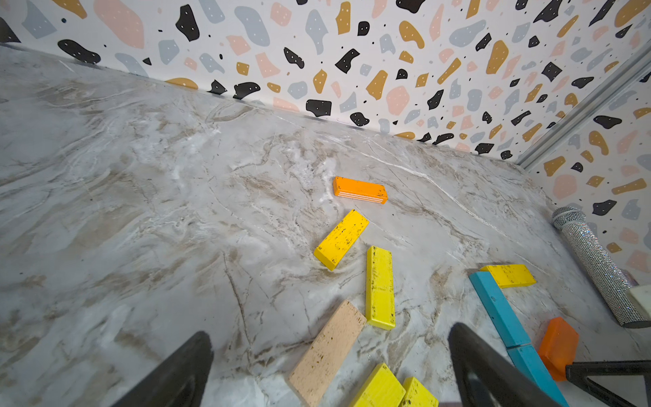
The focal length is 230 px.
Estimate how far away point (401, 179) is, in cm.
42.7
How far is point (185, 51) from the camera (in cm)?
37.8
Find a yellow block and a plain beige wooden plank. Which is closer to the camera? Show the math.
Yellow block: at (335, 245), depth ≈ 27.6 cm
Plain beige wooden plank: at (315, 370), depth ≈ 19.4 cm
Compare the depths: 19.4 < 27.6
Answer: plain beige wooden plank
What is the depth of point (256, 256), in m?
0.252
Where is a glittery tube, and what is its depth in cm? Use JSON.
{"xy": [591, 248], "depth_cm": 43.3}
